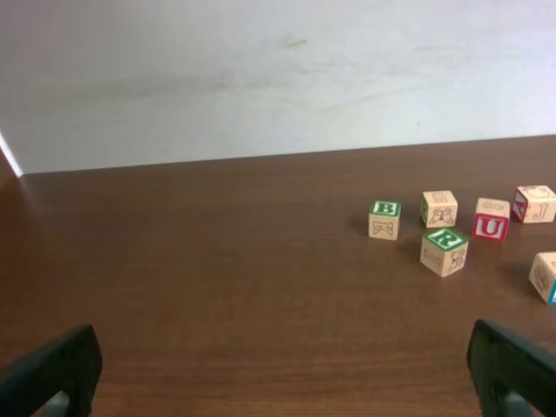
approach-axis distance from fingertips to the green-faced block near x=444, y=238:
0.23 meters
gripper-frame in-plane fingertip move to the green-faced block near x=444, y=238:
0.15 meters right, 0.10 meters down
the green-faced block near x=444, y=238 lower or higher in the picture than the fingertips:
higher
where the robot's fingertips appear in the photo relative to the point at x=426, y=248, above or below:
below
